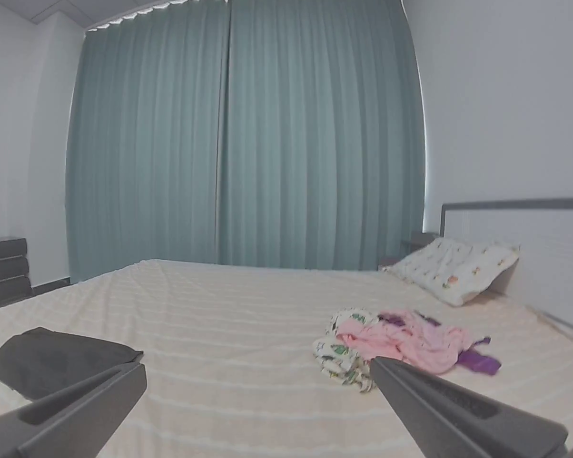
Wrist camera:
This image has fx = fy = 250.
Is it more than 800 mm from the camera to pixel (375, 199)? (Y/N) Y
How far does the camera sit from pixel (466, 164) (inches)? about 52.5 in
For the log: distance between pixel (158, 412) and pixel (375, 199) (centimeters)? about 188.8 cm
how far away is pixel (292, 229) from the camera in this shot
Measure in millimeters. about 1898 mm
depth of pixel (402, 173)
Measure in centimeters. about 187.1 cm
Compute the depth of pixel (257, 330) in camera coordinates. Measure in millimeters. about 683 mm
